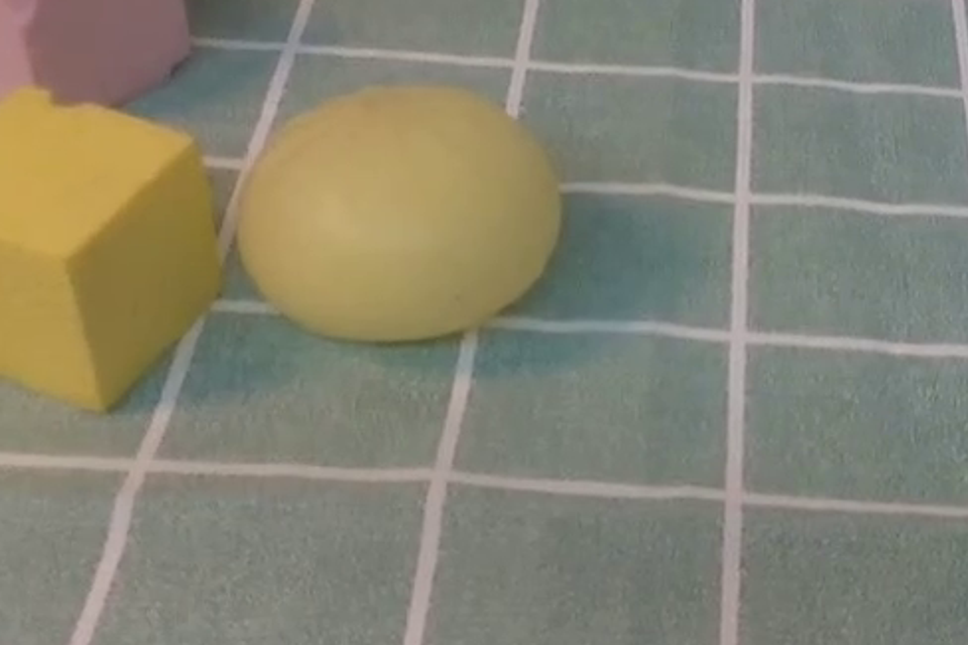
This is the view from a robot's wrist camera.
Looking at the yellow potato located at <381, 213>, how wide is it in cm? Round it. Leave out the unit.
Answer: 6
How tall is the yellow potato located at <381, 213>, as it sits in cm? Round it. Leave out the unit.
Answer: 4
